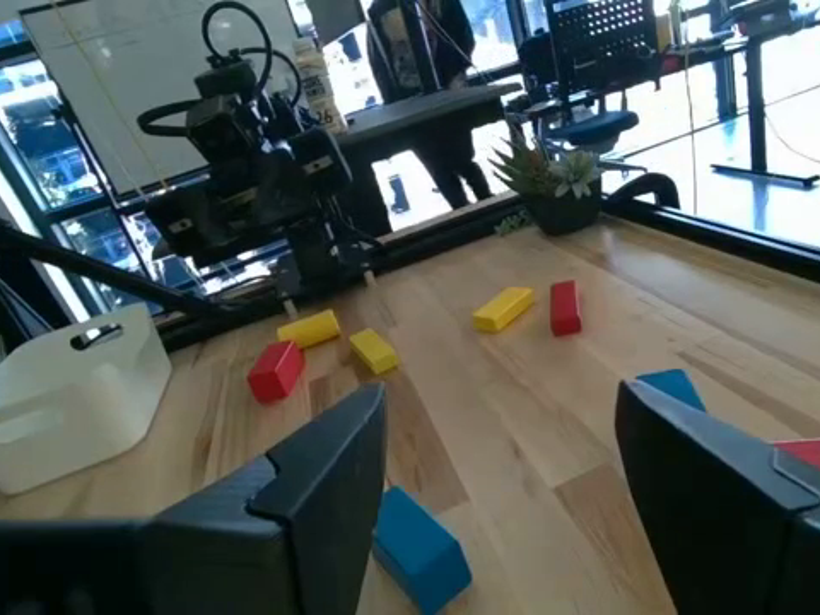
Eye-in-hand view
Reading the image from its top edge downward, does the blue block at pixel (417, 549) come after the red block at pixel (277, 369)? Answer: yes
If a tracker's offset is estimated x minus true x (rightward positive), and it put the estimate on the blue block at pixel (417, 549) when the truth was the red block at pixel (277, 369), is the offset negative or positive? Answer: positive
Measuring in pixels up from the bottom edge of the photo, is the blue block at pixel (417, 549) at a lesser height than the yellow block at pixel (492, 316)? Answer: yes
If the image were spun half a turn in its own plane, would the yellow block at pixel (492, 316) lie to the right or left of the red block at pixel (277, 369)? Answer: left
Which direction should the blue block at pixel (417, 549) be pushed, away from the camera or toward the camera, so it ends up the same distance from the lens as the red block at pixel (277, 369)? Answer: away from the camera
